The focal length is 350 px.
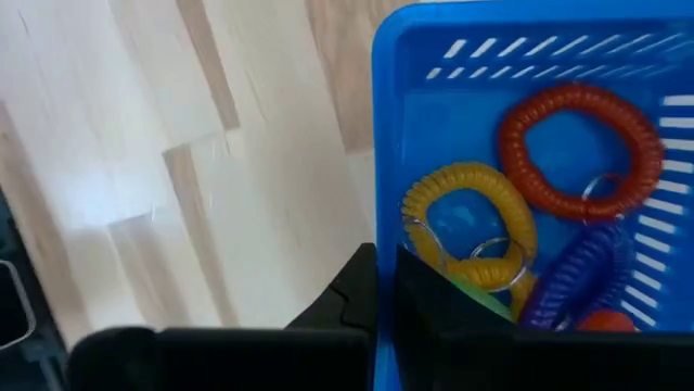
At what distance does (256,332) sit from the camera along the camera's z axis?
0.113ft

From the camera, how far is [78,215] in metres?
0.182

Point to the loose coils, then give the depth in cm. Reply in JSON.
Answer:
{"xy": [471, 222], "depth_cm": 14.6}

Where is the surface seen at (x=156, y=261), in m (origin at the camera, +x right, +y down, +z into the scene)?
(-0.097, 0.032, 0.179)

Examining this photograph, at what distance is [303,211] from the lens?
0.162 meters

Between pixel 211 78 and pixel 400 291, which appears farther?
pixel 211 78

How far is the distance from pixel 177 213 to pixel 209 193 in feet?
0.068

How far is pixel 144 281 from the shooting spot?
182 mm

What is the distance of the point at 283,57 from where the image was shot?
0.497ft

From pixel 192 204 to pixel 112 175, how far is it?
0.148 ft

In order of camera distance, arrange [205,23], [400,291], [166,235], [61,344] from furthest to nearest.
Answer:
1. [61,344]
2. [166,235]
3. [205,23]
4. [400,291]

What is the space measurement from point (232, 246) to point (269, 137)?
2.20 inches

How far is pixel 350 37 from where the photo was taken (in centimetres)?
14.6

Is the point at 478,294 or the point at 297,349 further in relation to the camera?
the point at 478,294

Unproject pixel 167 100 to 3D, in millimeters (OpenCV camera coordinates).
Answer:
(-84, -45, 163)

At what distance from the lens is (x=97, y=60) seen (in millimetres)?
166

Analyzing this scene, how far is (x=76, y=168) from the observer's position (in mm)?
178

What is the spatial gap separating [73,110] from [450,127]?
18.0cm
